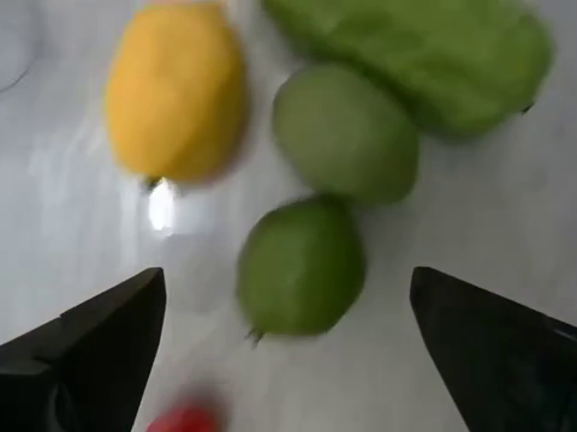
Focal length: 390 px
(1) The green lime, left or right of the fingertips, and how much?
Solution: Roughly 0.7 centimeters right.
(2) What's the remaining forward stroke to the green lime?
Solution: 3.2 centimeters from the fingertips.
